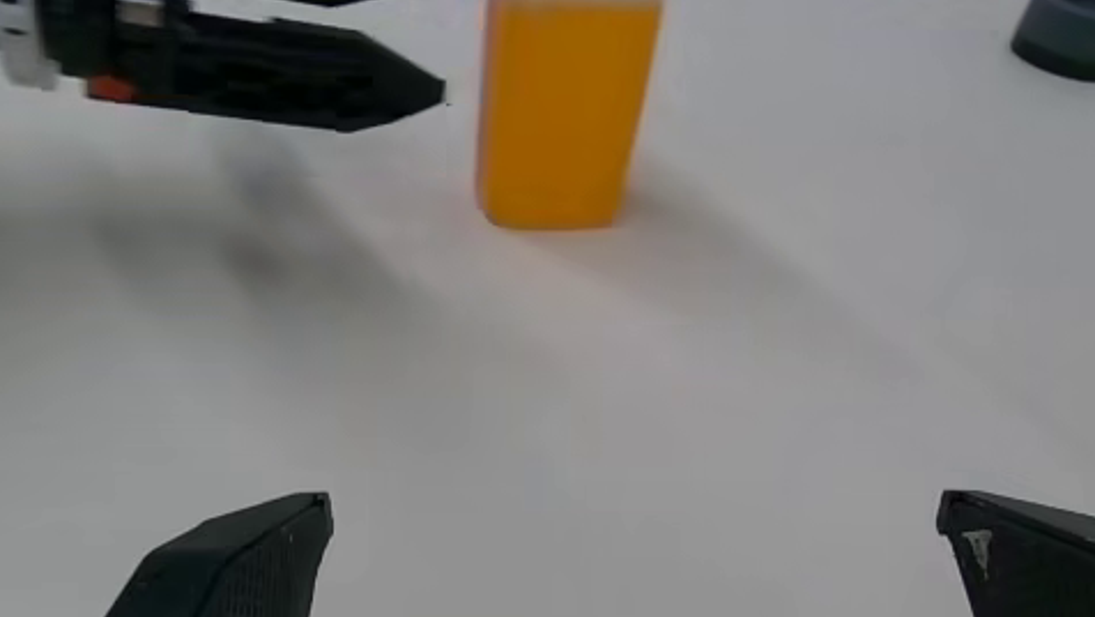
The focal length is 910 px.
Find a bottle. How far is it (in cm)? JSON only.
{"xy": [571, 90], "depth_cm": 30.3}
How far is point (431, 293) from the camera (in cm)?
30.8
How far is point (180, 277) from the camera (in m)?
0.295
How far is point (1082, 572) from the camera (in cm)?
7.7
